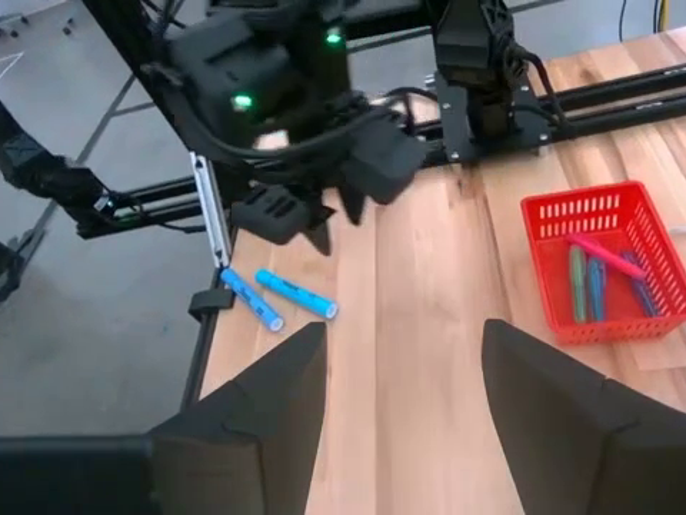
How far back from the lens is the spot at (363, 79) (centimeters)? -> 226.8 cm
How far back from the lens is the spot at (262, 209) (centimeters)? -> 34.1 cm
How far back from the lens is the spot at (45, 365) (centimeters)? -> 181.2 cm
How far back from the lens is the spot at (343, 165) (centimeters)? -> 35.5 cm
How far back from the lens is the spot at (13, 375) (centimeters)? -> 183.0 cm
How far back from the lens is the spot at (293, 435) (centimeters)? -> 7.2 cm
